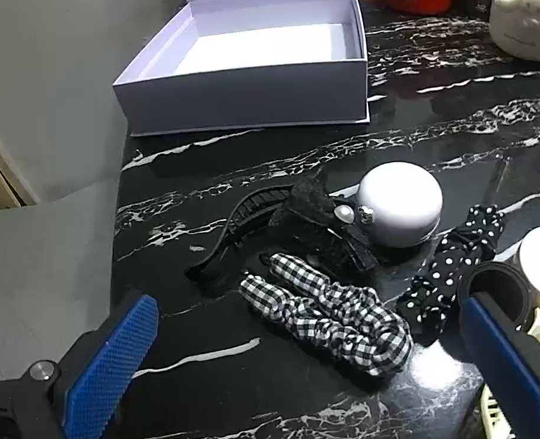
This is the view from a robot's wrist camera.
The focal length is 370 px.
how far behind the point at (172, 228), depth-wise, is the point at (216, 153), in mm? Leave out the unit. 44
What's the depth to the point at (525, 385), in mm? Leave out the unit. 62
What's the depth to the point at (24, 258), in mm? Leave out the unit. 649
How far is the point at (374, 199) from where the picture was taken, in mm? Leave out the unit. 193
